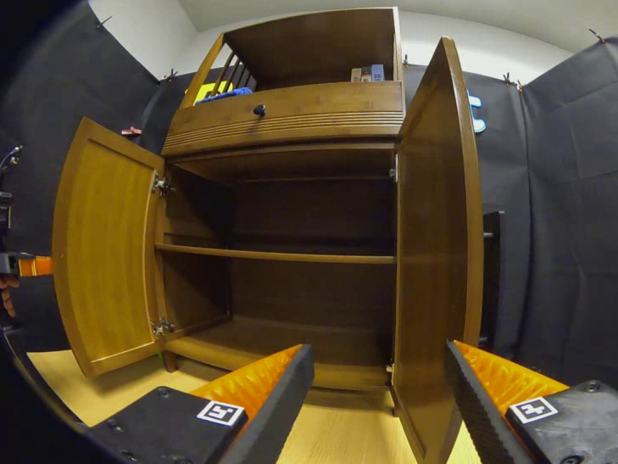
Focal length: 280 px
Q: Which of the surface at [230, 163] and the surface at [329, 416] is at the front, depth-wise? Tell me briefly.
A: The surface at [329, 416], it seems.
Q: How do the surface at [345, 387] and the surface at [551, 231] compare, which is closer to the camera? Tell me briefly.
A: The surface at [345, 387].
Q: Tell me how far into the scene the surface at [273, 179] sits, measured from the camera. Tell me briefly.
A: 31.5 inches from the camera.
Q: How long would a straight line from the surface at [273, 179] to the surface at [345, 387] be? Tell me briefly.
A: Roughly 25.7 inches.
